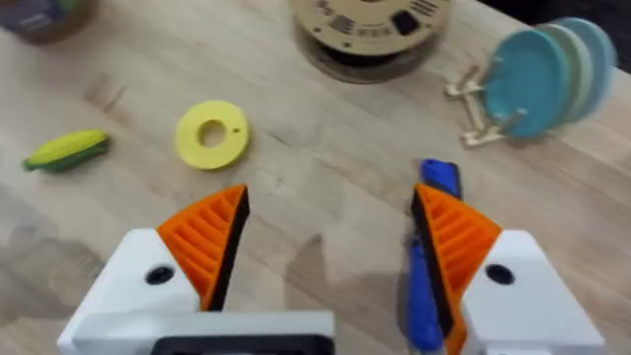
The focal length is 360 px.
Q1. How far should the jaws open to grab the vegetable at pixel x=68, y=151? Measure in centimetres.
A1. A grasp on the vegetable at pixel x=68, y=151 requires a jaw opening of about 4.1 centimetres.

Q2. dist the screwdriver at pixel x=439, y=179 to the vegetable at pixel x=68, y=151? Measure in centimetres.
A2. The distance from the screwdriver at pixel x=439, y=179 to the vegetable at pixel x=68, y=151 is 42.9 centimetres.

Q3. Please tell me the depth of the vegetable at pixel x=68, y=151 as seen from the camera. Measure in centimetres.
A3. Measured from the camera, the vegetable at pixel x=68, y=151 is 42.3 centimetres away.

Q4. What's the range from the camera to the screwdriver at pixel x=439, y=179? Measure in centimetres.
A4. Seen from the camera, the screwdriver at pixel x=439, y=179 lies at a depth of 40.0 centimetres.

